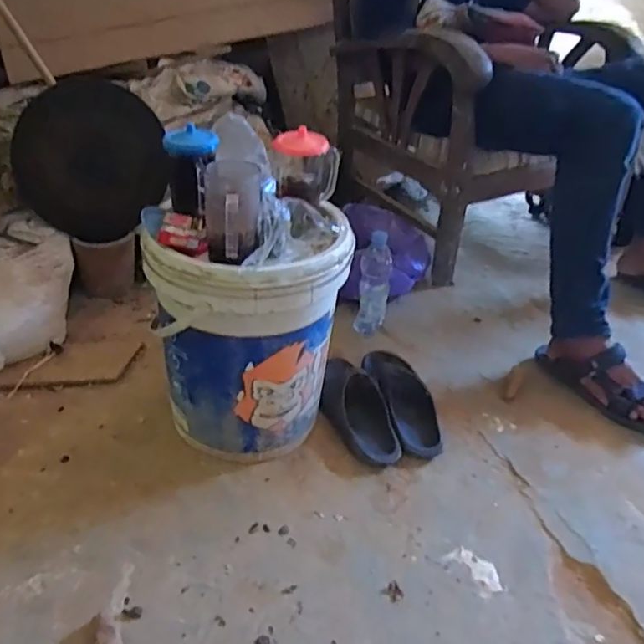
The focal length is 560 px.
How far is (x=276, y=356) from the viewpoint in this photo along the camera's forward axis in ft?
2.607

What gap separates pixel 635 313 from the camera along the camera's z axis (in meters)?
1.410

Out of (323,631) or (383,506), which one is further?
(383,506)

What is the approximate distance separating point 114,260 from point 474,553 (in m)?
0.928

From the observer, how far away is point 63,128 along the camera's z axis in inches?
42.33

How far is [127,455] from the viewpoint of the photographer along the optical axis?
2.927 ft

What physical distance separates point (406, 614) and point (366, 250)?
0.653m

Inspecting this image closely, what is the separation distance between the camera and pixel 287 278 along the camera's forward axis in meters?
0.711

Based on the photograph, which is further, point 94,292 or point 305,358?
point 94,292

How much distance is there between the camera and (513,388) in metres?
1.124

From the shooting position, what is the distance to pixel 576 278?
3.624ft

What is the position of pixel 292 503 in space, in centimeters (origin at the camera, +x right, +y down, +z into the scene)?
(-4.9, 27.2, 85.6)

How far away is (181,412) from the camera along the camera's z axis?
34.68 inches

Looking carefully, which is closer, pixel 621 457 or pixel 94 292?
pixel 621 457

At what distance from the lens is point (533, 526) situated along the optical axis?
34.43 inches

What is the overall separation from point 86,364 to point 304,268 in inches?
21.93

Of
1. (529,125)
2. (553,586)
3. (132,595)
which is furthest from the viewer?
(529,125)

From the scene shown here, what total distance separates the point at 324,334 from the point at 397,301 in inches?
20.52

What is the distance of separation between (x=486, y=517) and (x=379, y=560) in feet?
0.603

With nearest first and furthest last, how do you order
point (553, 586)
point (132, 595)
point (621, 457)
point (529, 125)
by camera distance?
point (132, 595), point (553, 586), point (621, 457), point (529, 125)

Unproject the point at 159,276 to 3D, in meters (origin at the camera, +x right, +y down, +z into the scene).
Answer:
(-0.218, -0.061, 0.721)

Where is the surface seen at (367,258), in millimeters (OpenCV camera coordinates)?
(86, -129, 1155)

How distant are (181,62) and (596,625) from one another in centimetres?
136.2
